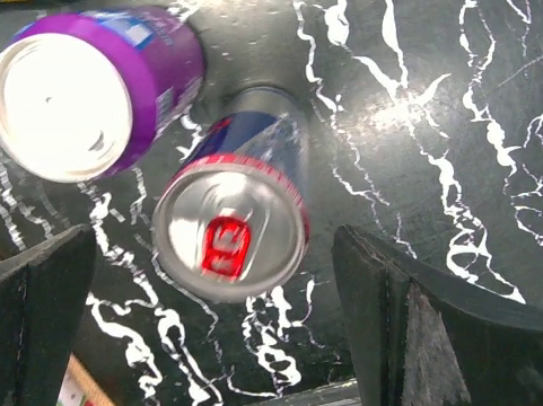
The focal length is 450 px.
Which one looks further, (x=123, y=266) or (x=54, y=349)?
(x=123, y=266)

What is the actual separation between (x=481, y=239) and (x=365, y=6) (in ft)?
0.531

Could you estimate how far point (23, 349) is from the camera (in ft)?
0.301

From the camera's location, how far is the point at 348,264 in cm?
13.7

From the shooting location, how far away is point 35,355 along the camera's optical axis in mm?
98

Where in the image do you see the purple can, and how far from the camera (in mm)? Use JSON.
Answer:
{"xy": [92, 88], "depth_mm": 150}

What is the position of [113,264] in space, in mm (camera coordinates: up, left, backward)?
(-45, 116, -319)

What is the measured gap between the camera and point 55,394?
11.1cm

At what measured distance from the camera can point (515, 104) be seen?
10.00 inches

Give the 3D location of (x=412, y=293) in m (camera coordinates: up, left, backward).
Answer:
(-0.018, -0.028, -0.093)

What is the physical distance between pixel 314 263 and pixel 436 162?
0.101 metres

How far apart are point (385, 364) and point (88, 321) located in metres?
0.296

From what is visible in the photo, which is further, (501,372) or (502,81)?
(502,81)

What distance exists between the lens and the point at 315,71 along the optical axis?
0.253m

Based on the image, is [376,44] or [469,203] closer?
[376,44]

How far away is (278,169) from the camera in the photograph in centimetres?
14.6

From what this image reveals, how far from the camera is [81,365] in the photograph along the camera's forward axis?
0.364m

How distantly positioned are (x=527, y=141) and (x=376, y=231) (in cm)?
10.1
